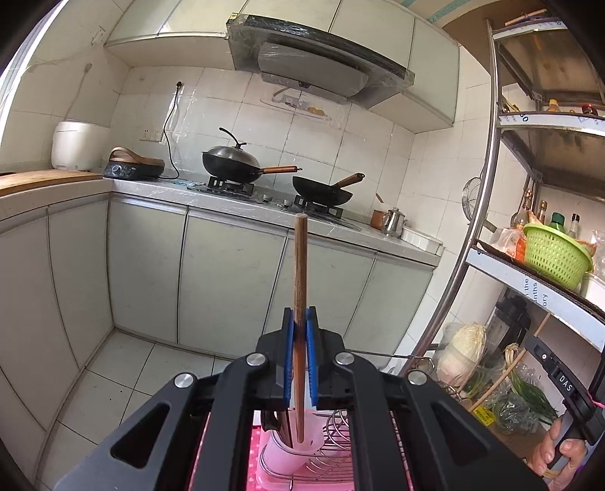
1. From this vantage point, how far off is the pink cup in mm? Leave out the unit.
214
2. Find the distance between the surface at (x=191, y=243) and the camera. Answer in mm. Leave out the unit.
827
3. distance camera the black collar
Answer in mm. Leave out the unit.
not in this picture
4. How far apart are the wooden chopstick at (x=300, y=272) and the surface at (x=284, y=280) in real space, point to point in mm? Leave out the unit.
843
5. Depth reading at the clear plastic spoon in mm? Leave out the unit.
no clear plastic spoon visible
